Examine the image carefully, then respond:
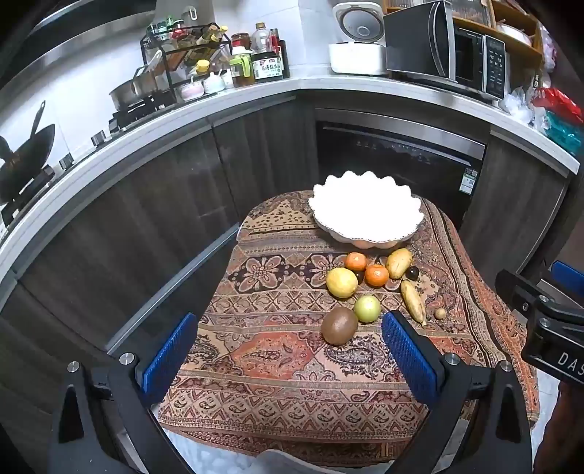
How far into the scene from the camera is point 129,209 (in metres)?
0.40

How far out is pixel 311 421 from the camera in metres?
0.25

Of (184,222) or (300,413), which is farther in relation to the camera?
(184,222)

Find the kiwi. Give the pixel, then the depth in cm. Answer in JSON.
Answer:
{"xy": [339, 325], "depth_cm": 33.1}

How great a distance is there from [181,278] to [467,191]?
0.91 meters

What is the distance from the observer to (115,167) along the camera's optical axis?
1.088 feet

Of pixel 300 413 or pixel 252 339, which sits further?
pixel 252 339

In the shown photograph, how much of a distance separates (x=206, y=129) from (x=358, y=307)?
0.52 m

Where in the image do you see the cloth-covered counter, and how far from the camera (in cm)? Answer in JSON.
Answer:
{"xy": [277, 383], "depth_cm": 30.6}

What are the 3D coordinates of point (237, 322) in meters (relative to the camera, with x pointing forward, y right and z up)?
(0.400, -0.098, -0.140)

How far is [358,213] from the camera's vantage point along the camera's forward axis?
1.893ft

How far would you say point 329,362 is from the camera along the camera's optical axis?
1.077ft

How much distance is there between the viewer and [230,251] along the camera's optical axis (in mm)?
709

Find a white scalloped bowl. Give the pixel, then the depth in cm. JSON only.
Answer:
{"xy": [365, 212], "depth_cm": 57.8}

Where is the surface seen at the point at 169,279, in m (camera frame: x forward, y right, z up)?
(0.560, -0.333, -0.089)

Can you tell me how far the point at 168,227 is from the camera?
19.75 inches

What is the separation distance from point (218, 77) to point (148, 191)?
57.1 centimetres

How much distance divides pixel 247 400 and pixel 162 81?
99.3 cm

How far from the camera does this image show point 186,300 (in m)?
0.62

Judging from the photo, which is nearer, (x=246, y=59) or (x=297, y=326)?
(x=297, y=326)
